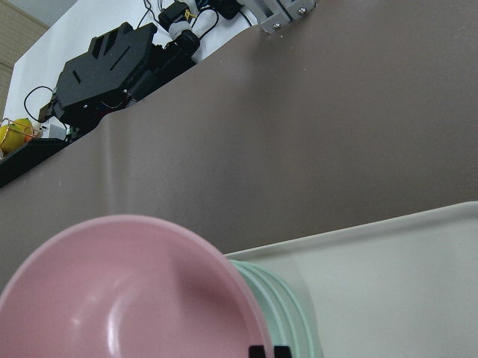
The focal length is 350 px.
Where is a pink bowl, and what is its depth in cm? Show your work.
Location: (128, 286)
Edges: (7, 286), (247, 286)
Size in the image = 247 - 7 = 240 px
Actual size ≈ 12.7 cm
Depth = focal length × actual size / size in the image = 350 × 12.7 / 240 = 18.5 cm
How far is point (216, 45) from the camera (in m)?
0.65
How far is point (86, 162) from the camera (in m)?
0.60
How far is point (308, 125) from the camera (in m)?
0.36
